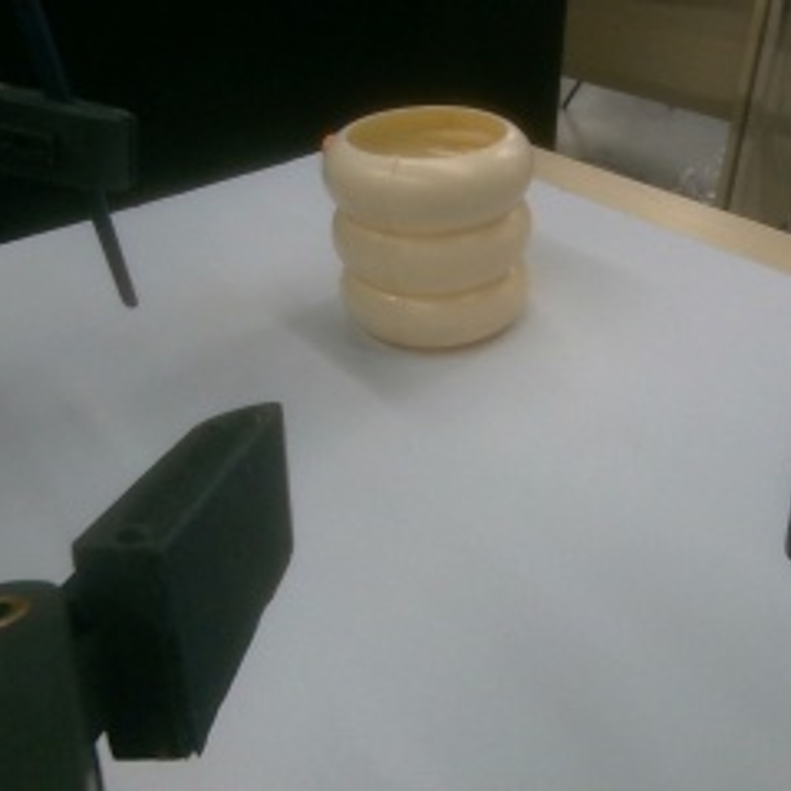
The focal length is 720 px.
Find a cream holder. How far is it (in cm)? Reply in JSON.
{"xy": [430, 166], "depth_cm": 30.9}
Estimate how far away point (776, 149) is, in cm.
175.9
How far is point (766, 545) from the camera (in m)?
0.266
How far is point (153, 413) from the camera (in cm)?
33.2
